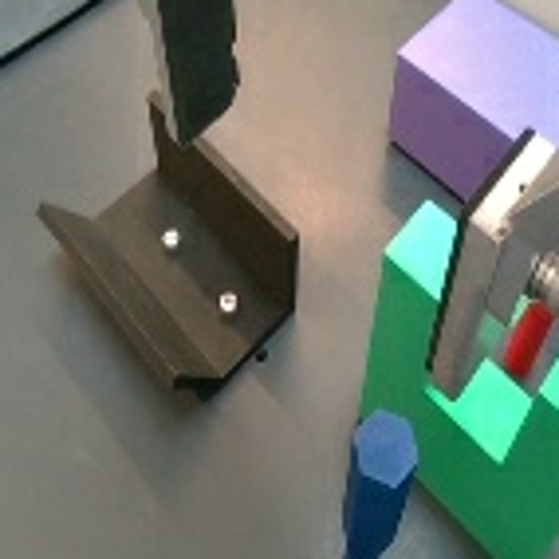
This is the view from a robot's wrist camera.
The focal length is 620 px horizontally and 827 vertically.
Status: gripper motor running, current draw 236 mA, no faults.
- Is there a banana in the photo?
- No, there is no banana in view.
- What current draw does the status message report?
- 236 mA
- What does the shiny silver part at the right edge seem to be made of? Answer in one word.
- Metal
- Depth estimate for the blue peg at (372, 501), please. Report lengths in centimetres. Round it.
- 21 centimeters.
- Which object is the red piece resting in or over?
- The green block
